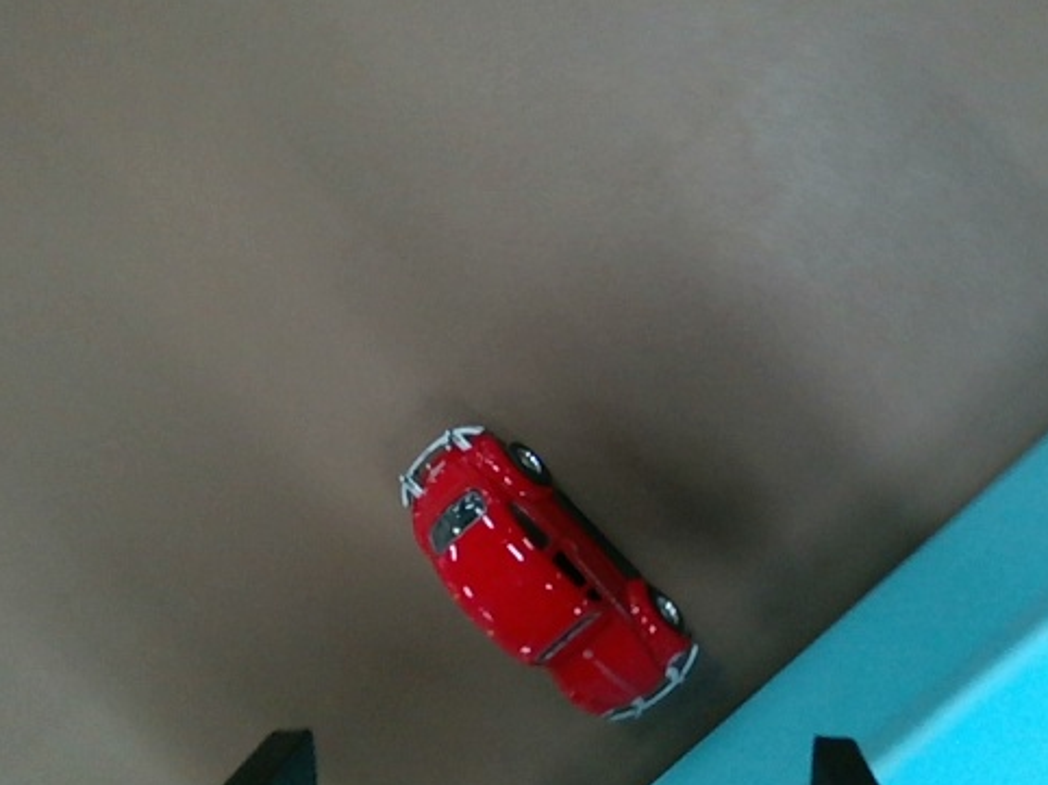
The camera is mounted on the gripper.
At full length, the red beetle toy at [522, 562] measures close to 112 mm.
The red beetle toy at [522, 562] is roughly 49 mm across.
The camera's distance to the red beetle toy at [522, 562] comes out to 255 mm.
